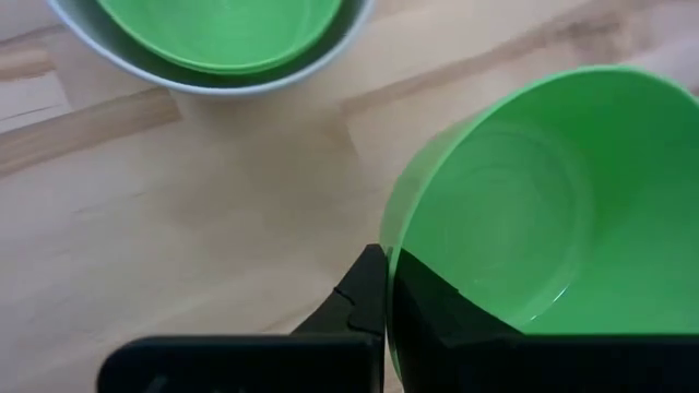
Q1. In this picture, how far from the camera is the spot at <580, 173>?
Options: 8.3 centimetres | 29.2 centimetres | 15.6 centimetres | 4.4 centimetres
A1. 15.6 centimetres

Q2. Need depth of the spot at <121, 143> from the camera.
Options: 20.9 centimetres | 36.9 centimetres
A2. 20.9 centimetres

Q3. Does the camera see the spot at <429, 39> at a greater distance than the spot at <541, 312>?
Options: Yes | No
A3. Yes

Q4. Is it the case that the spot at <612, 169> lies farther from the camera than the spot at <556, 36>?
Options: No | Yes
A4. No

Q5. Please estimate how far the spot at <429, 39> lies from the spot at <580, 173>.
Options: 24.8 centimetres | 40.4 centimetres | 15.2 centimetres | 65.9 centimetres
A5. 15.2 centimetres

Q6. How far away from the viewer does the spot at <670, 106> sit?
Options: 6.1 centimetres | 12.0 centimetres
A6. 12.0 centimetres

